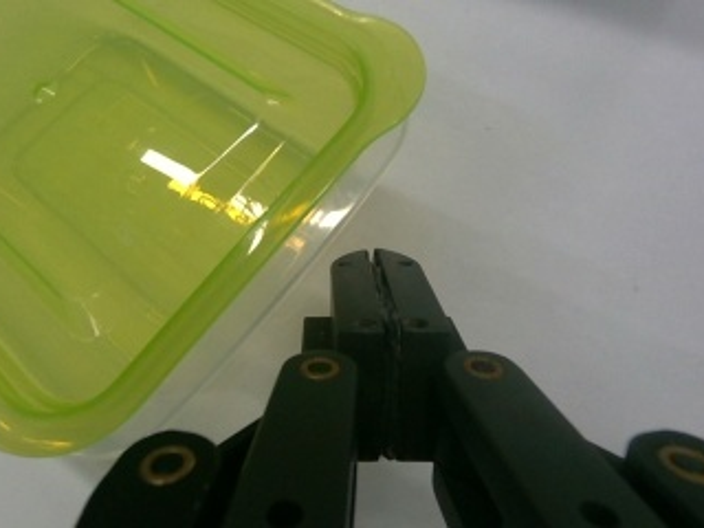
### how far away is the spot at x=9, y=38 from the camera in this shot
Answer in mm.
185 mm

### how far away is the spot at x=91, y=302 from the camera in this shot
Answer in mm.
138 mm

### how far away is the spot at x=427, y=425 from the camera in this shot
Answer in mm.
77 mm

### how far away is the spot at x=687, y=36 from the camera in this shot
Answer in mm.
160 mm

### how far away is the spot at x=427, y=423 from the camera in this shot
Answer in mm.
77 mm

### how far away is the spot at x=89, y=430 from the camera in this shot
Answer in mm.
112 mm

